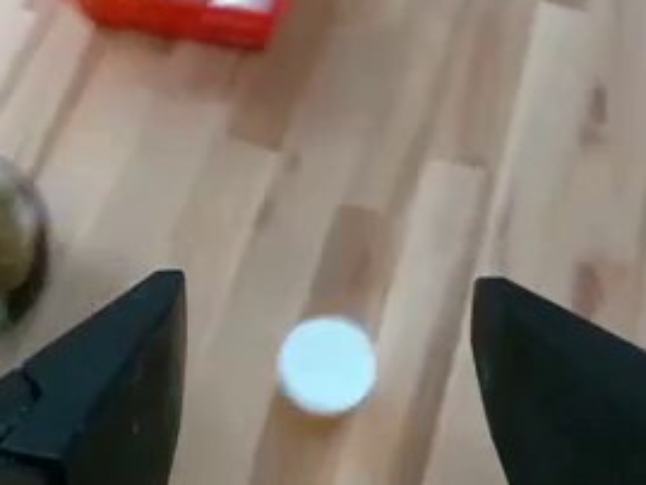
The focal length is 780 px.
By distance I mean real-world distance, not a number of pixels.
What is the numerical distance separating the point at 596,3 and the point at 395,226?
22.9cm

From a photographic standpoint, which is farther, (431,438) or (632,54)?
(632,54)

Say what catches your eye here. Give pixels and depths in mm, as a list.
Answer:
- upright bottle [327, 361]: 371 mm

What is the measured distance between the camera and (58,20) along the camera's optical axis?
19.95 inches

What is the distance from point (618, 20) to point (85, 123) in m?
0.368

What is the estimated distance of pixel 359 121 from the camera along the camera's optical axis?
495 mm

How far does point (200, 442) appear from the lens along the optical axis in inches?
16.37

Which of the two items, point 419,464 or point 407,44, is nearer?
point 419,464

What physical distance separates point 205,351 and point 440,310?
0.135 m

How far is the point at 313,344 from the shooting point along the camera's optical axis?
374mm

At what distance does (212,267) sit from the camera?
45.2 centimetres

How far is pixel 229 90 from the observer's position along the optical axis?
0.497 m

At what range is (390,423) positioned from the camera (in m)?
0.428

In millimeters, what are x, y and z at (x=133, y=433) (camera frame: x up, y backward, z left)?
(-20, -81, 20)

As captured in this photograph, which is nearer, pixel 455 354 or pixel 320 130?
pixel 455 354

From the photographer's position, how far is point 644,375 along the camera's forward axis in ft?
0.260

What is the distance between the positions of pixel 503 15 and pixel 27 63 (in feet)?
1.061

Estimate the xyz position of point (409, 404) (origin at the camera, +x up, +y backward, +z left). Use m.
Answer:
(-0.087, -0.432, -0.046)
